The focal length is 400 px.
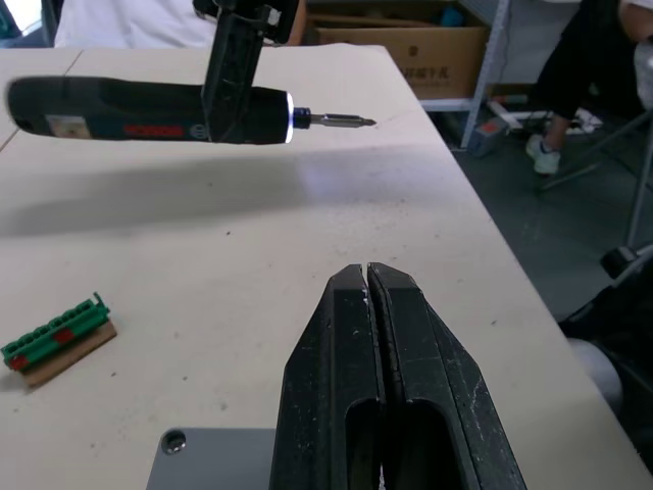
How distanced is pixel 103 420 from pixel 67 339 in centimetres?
4.5

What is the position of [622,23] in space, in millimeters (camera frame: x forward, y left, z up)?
(1108, -824, 611)

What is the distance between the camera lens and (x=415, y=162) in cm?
34.6

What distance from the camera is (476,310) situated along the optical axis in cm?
23.6

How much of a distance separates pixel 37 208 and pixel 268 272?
0.584ft

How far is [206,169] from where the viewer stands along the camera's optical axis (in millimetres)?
318

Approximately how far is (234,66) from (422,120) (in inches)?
8.80

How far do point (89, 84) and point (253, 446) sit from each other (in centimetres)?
23.6

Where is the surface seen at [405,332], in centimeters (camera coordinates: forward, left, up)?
(6.8, -1.3, -1.5)

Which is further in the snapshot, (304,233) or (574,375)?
(304,233)

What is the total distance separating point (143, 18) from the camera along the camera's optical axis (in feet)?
2.58

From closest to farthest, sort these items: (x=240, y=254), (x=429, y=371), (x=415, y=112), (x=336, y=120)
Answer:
(x=429, y=371) → (x=240, y=254) → (x=336, y=120) → (x=415, y=112)

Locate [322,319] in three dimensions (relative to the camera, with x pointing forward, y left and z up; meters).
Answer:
(0.075, 0.001, -0.014)

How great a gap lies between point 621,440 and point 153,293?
0.25 metres

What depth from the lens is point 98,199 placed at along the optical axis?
29.0cm

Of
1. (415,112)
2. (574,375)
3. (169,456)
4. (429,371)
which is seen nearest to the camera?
(429,371)

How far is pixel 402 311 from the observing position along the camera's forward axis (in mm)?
72

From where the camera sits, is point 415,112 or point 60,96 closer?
point 60,96

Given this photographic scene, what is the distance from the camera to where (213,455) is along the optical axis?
124 mm

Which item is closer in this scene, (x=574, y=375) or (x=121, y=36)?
(x=574, y=375)

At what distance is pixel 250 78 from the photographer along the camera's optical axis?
9.76 inches

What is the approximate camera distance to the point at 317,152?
1.143 ft

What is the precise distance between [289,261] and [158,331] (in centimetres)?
8.6
